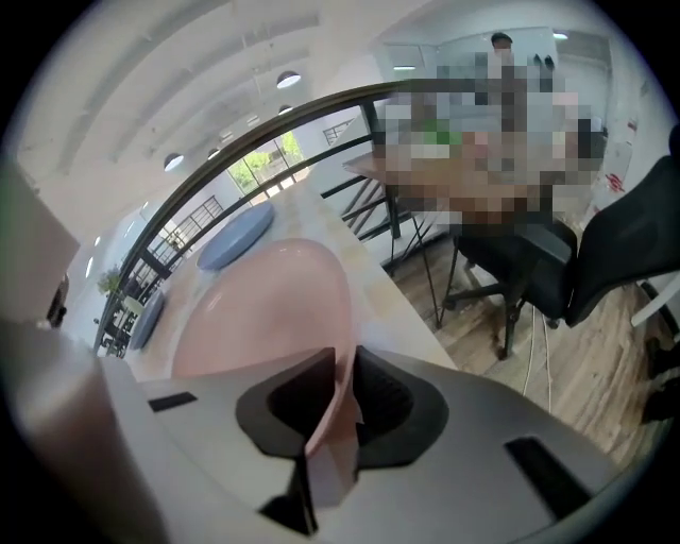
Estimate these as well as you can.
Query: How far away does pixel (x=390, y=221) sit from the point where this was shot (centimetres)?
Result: 102.2
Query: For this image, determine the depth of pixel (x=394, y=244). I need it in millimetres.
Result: 1132
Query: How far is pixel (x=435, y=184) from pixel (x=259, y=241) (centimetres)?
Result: 37.6
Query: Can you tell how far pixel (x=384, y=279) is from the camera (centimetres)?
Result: 15.7
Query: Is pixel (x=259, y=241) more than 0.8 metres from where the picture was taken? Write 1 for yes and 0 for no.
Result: 0
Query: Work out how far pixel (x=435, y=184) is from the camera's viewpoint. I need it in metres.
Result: 0.260
